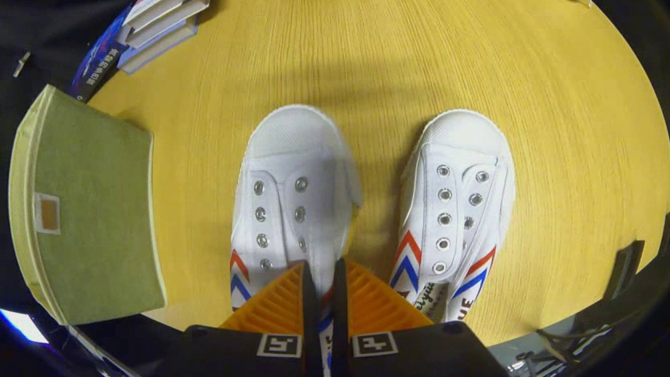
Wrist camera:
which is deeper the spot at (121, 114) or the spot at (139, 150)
It would be the spot at (121, 114).
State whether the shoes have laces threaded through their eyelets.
No laces are threaded through the eyelets, which are empty.
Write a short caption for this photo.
A gripper reaches toward a pair of white canvas sneakers on a wooden surface.
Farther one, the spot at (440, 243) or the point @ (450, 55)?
The point @ (450, 55) is the more distant one.
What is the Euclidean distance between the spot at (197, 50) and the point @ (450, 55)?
Looks like 343 millimeters.
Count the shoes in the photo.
There are two shoes.
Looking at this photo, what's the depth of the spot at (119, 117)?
322 millimeters, roughly.
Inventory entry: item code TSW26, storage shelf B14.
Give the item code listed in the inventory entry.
The item code is TSW26.
